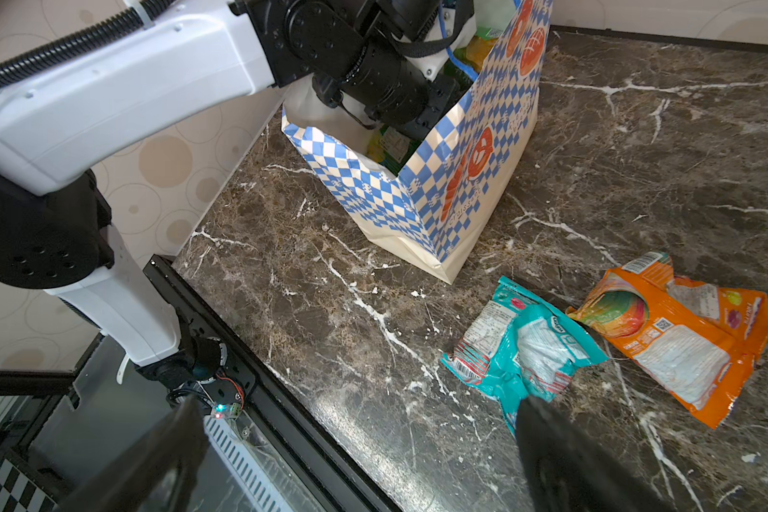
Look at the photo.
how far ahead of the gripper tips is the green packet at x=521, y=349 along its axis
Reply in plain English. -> Ignoring sideways offset, the green packet at x=521, y=349 is ahead of the fingertips along the gripper's pointing direction by 8.4 inches.
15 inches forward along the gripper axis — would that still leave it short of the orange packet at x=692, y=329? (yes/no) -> no
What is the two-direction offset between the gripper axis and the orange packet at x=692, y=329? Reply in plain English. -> The alignment correction needed for the orange packet at x=692, y=329 in the gripper frame is 12.3 inches right and 5.0 inches down.
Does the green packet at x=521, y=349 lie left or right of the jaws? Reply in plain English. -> To line up with the green packet at x=521, y=349, the gripper must shift right.
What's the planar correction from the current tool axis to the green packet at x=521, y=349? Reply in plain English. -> The in-plane displacement from the gripper axis to the green packet at x=521, y=349 amounts to 7.1 inches right and 7.4 inches down.
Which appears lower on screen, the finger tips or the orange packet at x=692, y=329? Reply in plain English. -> The finger tips are lower in the image.
